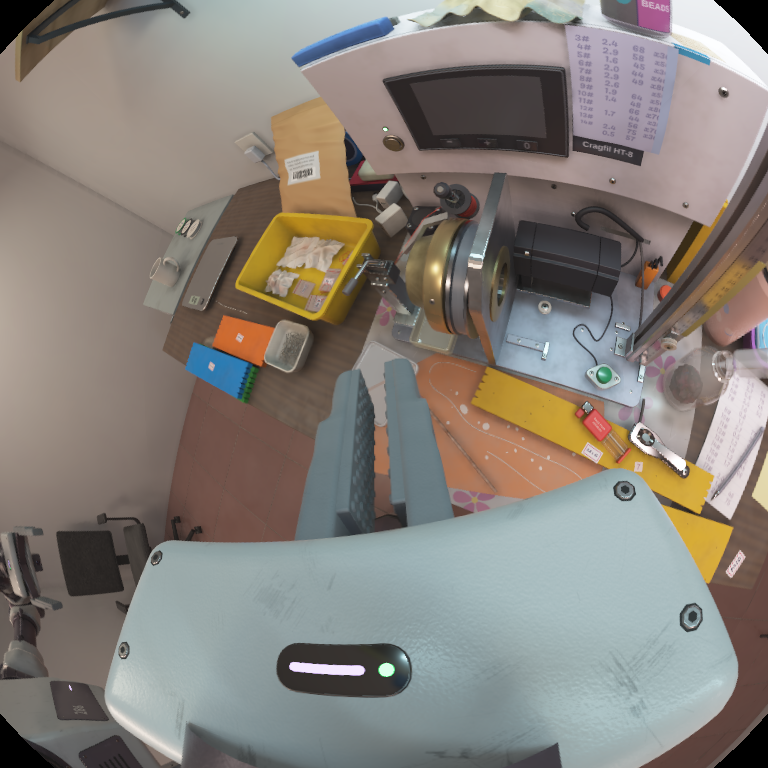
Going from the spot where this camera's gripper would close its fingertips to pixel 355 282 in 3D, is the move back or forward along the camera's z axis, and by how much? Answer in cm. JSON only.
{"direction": "forward", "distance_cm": 14.9}

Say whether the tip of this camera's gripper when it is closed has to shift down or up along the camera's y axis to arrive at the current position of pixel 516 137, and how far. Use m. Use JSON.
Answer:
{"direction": "up", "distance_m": 0.196}

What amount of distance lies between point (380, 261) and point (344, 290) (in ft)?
0.18

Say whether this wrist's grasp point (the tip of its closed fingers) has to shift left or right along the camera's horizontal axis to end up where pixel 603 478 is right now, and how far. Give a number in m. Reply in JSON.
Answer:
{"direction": "right", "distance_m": 0.040}

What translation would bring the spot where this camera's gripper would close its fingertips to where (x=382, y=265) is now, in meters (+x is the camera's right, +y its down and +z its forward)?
(0.001, -0.117, 0.160)

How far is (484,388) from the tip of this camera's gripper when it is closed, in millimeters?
242

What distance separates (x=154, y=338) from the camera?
1546 mm

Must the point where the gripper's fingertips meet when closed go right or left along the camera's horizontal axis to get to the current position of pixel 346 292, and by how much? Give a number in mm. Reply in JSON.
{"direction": "left", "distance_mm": 35}

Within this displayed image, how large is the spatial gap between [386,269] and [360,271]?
2.9cm

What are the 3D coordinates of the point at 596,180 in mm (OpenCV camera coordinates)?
(189, -181, 181)

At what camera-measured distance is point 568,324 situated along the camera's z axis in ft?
1.08

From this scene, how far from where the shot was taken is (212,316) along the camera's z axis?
66.5 cm

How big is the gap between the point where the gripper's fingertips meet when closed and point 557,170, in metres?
0.25

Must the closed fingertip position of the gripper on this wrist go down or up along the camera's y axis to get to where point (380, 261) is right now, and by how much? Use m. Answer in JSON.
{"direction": "up", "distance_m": 0.123}

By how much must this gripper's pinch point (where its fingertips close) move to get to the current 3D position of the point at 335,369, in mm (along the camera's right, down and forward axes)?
(-73, -15, 323)

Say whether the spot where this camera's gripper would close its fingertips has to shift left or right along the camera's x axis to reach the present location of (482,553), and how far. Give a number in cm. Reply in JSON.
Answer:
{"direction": "right", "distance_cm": 1.7}

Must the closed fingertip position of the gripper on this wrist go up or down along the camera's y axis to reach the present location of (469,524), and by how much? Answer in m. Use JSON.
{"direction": "down", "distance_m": 0.030}

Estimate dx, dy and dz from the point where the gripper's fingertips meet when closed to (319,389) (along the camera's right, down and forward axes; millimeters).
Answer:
(-99, 17, 329)

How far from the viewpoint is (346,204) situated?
0.49 metres
